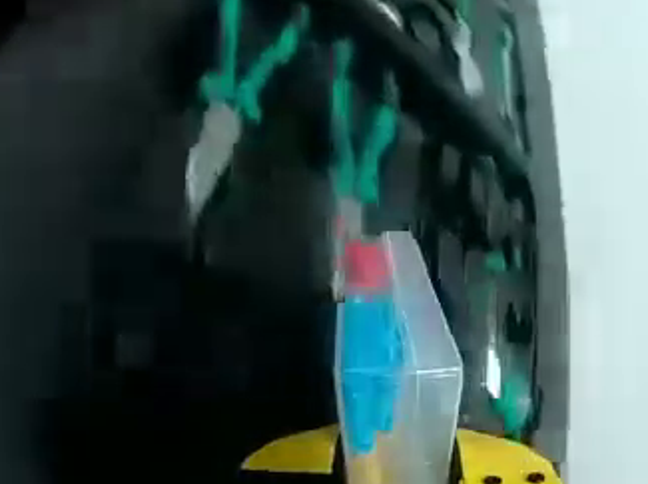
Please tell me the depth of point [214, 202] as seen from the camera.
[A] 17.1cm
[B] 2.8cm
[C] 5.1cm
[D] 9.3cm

A

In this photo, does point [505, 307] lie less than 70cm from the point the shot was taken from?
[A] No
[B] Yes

B

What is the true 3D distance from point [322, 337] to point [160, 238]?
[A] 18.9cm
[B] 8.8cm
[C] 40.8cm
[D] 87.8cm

B

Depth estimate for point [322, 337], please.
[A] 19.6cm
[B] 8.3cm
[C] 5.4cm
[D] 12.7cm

A

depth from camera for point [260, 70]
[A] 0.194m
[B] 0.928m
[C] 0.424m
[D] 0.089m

A

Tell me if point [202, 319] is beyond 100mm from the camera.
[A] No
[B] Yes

B

